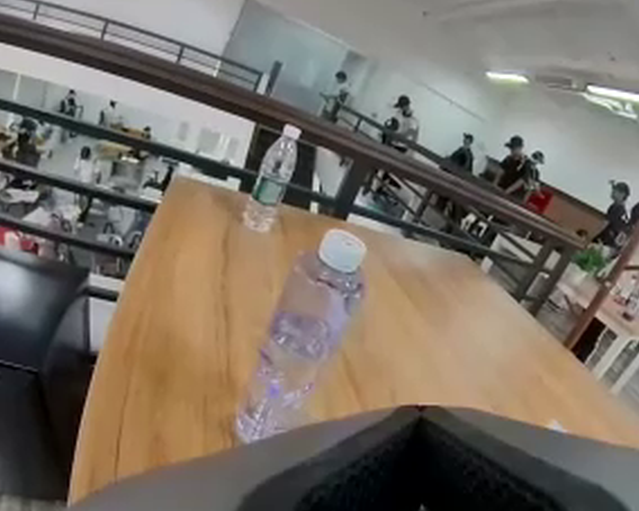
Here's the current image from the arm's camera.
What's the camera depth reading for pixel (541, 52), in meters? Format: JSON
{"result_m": 3.66}
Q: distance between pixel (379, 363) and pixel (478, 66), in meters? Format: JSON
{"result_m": 5.64}
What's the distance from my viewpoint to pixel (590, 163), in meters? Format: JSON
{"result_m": 3.70}
